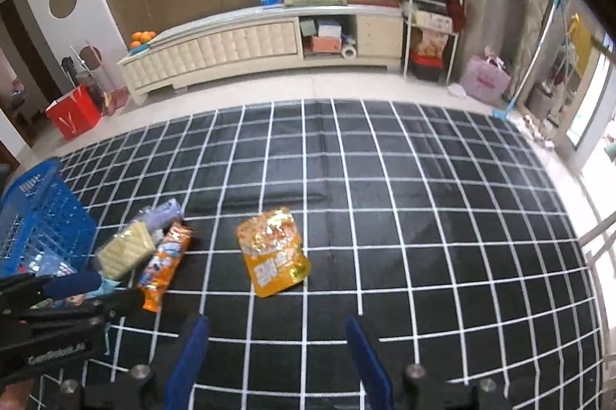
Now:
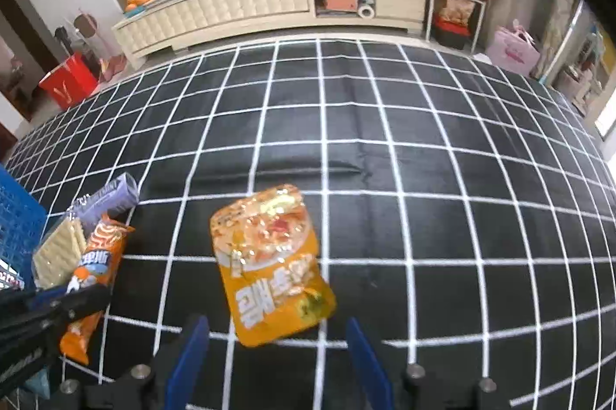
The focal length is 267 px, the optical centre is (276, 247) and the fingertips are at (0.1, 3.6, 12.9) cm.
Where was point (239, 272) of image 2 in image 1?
[256, 256]
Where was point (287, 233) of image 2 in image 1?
[283, 234]
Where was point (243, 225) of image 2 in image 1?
[257, 230]
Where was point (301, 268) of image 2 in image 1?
[292, 252]
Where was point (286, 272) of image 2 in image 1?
[283, 254]
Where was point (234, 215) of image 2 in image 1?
[251, 225]
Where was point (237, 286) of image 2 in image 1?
[255, 264]
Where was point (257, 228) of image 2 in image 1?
[266, 231]
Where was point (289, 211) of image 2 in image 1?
[284, 222]
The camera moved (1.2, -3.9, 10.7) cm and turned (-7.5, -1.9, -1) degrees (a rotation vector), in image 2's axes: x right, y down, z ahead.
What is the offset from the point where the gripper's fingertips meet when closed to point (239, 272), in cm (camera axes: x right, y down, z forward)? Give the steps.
Same point in image 1: (256, 256)
Lens distortion: small
Corrected for the turn = (256, 256) rotated by (7.5, 1.9, 1) degrees = (265, 221)
Disparity in y = 221 - 272 = -51 px
Pixels from centre = 221 - 247 = -26 px
Depth = (focal length * move down - pixels from centre * move ahead) / disparity = (267 * (-3.9) - (-26) * 10.7) / (-51) = (-1041.3 - (-278.2)) / (-51) = -763.1 / (-51) = 15.0 cm
Right of the camera = (x - centre x) * depth / focal length = (239 - 276) * 15.0 / 267 = -2.1 cm
Down from the camera = (y - centre y) * depth / focal length = (272 - 247) * 15.0 / 267 = 1.4 cm
Offset = (right, down, depth) - fingertips = (-2.1, 1.4, 15.0) - (0.1, 3.6, 12.9) = (-2.2, -2.2, 2.1) cm
Between the fingers? no
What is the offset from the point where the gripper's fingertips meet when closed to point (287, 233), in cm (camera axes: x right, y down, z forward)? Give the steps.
Same point in image 1: (283, 234)
Lens distortion: small
Corrected for the turn = (283, 234) rotated by (7.5, 1.9, 1) degrees = (293, 199)
Disparity in y = 199 - 233 = -34 px
Pixels from centre = 199 - 247 = -48 px
Depth = (focal length * move down - pixels from centre * move ahead) / disparity = (267 * (-3.9) - (-48) * 10.7) / (-34) = (-1041.3 - (-513.6)) / (-34) = -527.7 / (-34) = 15.5 cm
Right of the camera = (x - centre x) * depth / focal length = (287 - 276) * 15.5 / 267 = 0.6 cm
Down from the camera = (y - centre y) * depth / focal length = (233 - 247) * 15.5 / 267 = -0.8 cm
Offset = (right, down, depth) - fingertips = (0.6, -0.8, 15.5) - (0.1, 3.6, 12.9) = (0.5, -4.4, 2.6) cm
Between the fingers? no
